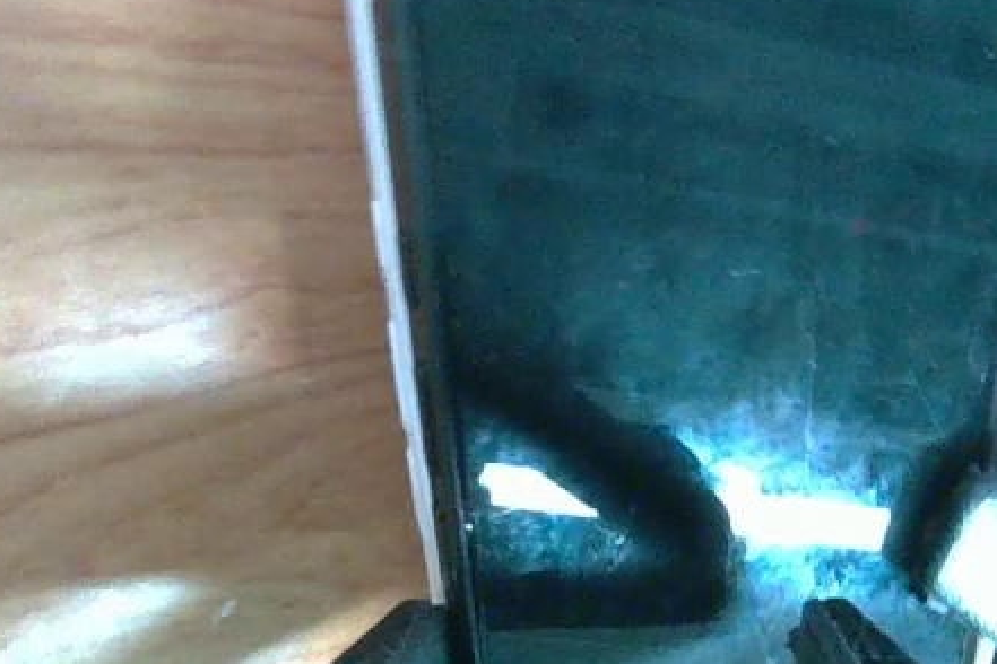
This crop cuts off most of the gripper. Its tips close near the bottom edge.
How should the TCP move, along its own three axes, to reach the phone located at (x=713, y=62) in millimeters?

right 8, up 59, forward 16

